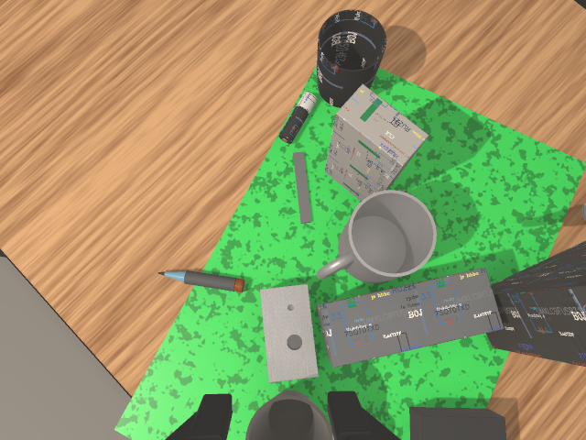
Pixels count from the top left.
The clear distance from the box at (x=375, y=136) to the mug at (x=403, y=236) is 6 mm.
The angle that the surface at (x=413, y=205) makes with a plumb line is 1 deg.
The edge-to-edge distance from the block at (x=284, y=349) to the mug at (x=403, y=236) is 13 mm.
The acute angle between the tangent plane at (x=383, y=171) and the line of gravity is 0 deg.
